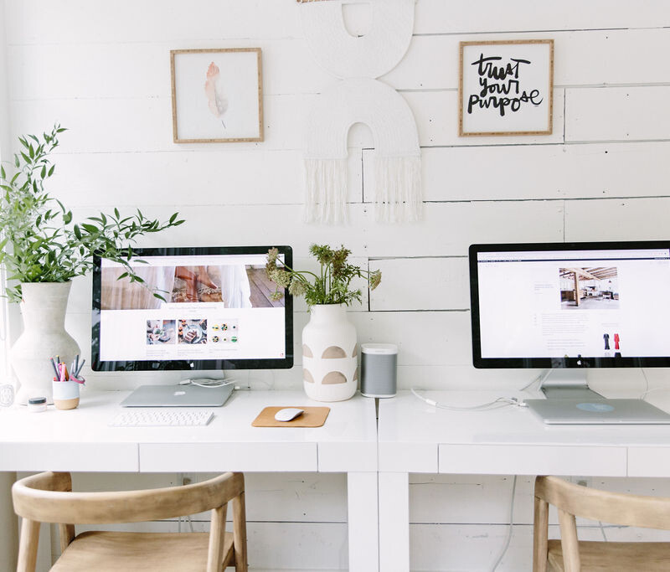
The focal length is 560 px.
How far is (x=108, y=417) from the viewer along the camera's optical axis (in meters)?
1.54

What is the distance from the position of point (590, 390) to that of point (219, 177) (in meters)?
1.33

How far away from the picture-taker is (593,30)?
1732mm

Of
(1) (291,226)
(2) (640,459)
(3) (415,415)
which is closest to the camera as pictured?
(2) (640,459)

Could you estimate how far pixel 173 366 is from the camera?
66.3 inches

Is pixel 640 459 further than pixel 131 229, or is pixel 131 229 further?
pixel 131 229

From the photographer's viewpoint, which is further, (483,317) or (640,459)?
(483,317)

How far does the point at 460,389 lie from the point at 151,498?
1077 millimetres

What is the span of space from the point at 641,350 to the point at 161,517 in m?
1.33

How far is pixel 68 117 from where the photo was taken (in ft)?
5.98

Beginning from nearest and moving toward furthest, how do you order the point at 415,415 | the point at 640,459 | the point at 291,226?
the point at 640,459 → the point at 415,415 → the point at 291,226

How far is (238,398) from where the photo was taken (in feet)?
5.65

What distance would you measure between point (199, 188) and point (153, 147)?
197 mm

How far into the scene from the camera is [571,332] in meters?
1.60

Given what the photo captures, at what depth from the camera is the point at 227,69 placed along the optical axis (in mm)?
1782

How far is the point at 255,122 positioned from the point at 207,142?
0.17m

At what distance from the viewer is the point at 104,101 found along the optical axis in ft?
5.96

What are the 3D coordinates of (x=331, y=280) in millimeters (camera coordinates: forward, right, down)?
(1730, -12, -18)

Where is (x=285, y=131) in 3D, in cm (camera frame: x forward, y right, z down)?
(180, -16, -50)

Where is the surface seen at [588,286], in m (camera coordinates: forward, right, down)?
(1.60, 0.72, 0.00)

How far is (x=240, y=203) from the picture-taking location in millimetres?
1820

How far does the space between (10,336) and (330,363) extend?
1047 millimetres
